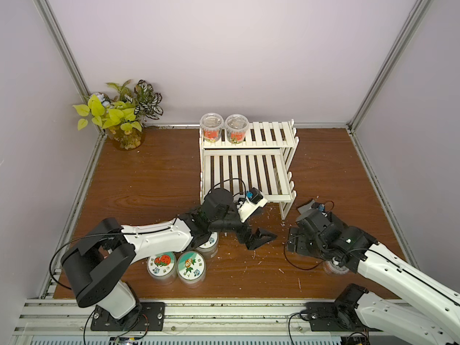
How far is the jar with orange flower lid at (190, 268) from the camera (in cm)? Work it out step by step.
Endpoints: (176, 268), (205, 268)
Actual size ≈ 8.5 cm
Size in the image = 205 - 176 = 29 px
Focal length ≈ 260 px
Depth = focal length * actual size / size in the image = 260 * 8.5 / 29 = 76.2 cm
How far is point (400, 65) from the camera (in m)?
0.97
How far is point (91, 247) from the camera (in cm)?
46.9
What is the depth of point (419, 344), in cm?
51.6
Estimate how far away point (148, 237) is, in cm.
52.1
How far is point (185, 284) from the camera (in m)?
0.78
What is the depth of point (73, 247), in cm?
47.5
